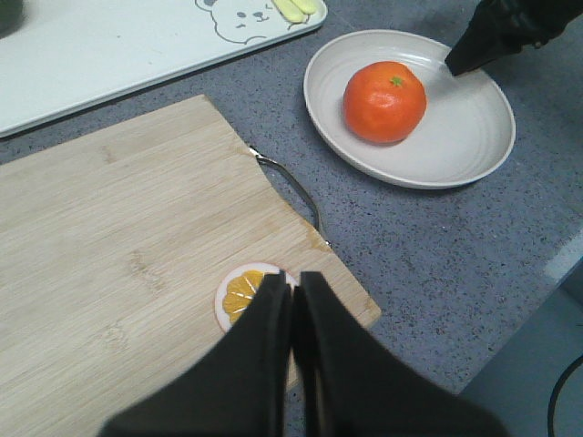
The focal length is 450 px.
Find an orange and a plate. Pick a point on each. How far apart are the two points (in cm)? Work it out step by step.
Orange: pixel (385, 100), depth: about 37.0 cm
Plate: pixel (462, 140), depth: about 43.0 cm
Gap in the image plane: about 8.9 cm
Depth gap = 43.0 - 37.0 = 6.0 cm
Distance = sqrt(gap in the image plane^2 + depth gap^2) = sqrt(8.9^2 + 6.0^2) = 10.7 cm
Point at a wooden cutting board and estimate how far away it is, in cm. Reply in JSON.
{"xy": [128, 218], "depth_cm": 31.4}
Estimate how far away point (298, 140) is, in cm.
40.2
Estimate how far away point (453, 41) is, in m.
0.525
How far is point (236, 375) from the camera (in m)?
0.071
